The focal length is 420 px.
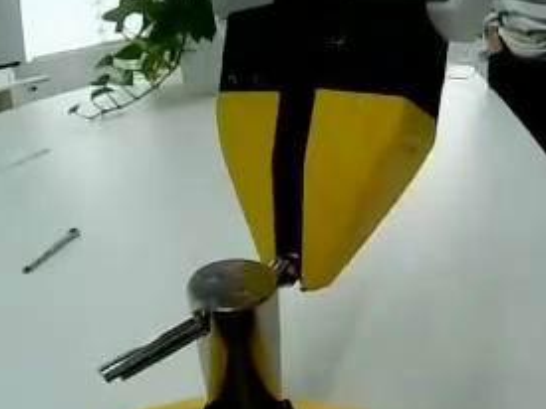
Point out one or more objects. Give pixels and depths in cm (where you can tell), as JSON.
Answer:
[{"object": "metal pin", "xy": [235, 330], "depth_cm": 8.4}, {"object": "cotter pin", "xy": [151, 346]}]

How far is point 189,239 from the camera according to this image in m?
0.24

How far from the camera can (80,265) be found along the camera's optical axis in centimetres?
21.6

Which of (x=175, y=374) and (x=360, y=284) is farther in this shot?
(x=360, y=284)

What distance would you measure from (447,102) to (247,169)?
68.2 centimetres

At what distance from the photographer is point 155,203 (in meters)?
0.29

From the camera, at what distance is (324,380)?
14.0 cm

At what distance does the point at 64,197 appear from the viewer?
0.32 meters

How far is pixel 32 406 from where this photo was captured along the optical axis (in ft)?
0.40

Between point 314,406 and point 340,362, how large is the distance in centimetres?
5.1

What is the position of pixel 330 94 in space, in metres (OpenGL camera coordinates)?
(0.012, 0.023, -0.085)

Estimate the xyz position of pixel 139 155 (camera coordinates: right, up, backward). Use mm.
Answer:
(-137, 51, -418)

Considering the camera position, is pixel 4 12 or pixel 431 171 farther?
pixel 4 12

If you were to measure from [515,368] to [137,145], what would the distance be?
0.43 metres

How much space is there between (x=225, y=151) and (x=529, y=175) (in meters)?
0.34

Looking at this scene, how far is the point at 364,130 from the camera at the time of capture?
0.08 meters

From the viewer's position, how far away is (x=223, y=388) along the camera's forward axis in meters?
0.09

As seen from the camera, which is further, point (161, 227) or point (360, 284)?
point (161, 227)
